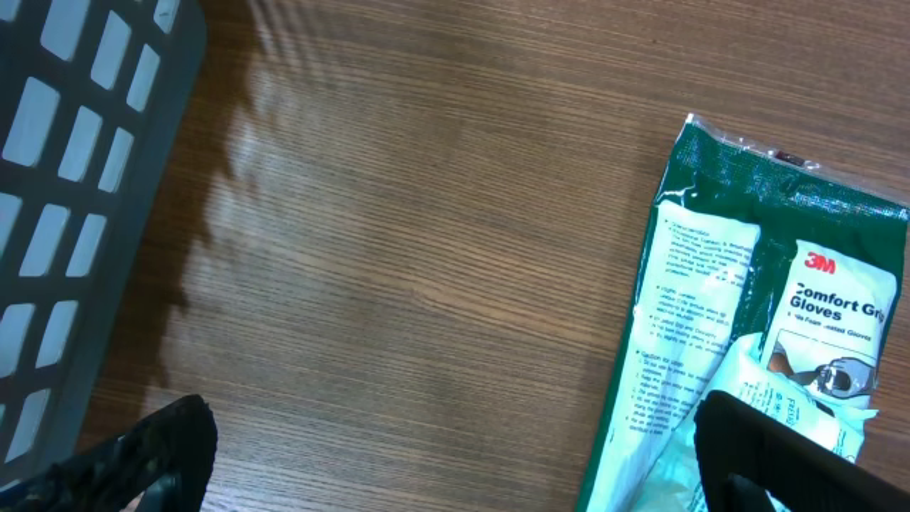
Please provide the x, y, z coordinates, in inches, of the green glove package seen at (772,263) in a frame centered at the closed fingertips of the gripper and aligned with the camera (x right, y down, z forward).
6.4, -1.2, 5.4

